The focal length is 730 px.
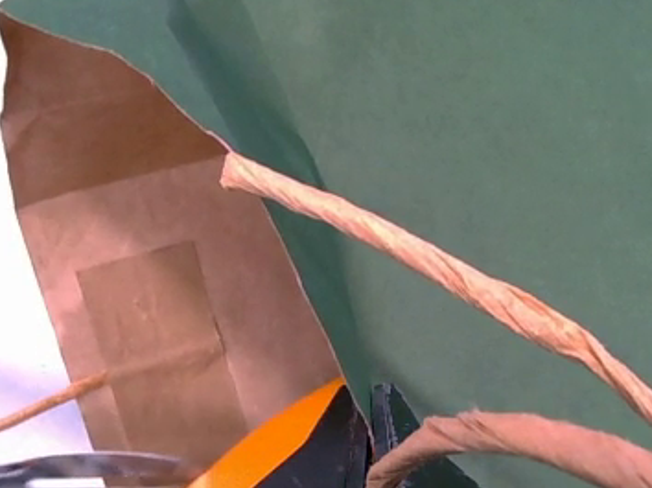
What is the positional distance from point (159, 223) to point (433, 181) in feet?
0.303

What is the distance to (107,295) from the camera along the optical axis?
9.53 inches

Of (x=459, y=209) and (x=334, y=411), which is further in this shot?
(x=459, y=209)

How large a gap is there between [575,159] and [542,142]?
0.014 m

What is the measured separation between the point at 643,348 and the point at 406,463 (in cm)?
18.7

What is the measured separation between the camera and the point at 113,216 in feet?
0.786

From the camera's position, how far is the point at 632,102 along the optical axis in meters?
0.262

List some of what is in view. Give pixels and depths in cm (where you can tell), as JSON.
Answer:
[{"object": "string handle", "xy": [546, 317]}, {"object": "green paper", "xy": [546, 124], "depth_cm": 25.7}]

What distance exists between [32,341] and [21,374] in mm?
15

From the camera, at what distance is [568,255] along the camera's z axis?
254 mm

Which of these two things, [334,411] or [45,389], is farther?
[45,389]

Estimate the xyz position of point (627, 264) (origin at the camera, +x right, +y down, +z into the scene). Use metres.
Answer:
(0.110, 0.007, 0.257)

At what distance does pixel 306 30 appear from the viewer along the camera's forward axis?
0.765 ft

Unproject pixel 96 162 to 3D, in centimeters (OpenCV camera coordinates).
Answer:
(-7.1, -2.5, 23.2)

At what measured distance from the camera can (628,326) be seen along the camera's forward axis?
9.94 inches

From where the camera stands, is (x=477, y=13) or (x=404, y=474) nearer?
(x=404, y=474)

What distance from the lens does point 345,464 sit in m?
0.097

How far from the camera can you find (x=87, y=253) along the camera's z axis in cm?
24.1
